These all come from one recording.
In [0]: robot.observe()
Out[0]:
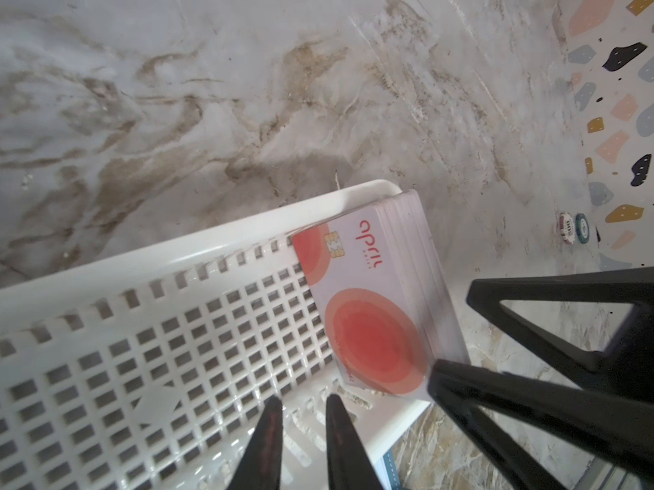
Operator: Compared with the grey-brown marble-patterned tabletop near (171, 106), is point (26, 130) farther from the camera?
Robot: nope
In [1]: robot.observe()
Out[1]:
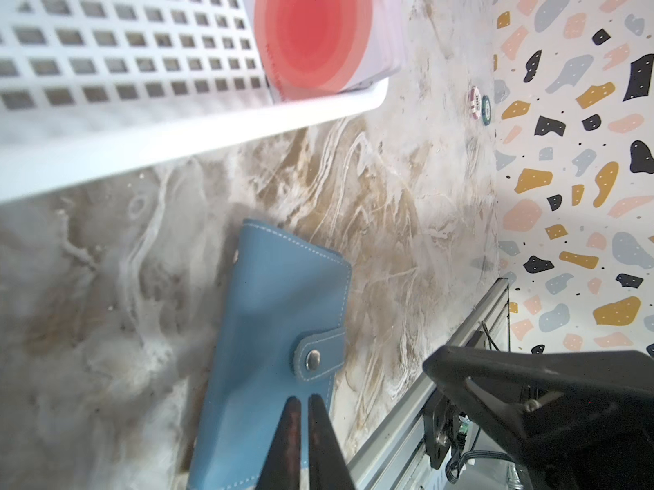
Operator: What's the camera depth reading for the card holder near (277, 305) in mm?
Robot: roughly 121 millimeters
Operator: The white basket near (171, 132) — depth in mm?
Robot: roughly 66 millimeters
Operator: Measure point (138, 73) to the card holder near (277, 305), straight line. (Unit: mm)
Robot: roughly 97 millimeters
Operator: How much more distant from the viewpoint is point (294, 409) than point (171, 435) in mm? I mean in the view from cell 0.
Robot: roughly 33 millimeters
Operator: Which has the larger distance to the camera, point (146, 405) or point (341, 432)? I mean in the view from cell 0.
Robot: point (146, 405)
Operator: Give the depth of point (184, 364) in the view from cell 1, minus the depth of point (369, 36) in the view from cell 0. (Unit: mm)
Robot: -105 millimeters
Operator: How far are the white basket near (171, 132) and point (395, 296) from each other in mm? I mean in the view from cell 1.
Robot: roughly 208 millimeters
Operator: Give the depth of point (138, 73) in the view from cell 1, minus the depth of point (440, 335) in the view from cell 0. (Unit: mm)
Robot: -30 millimeters
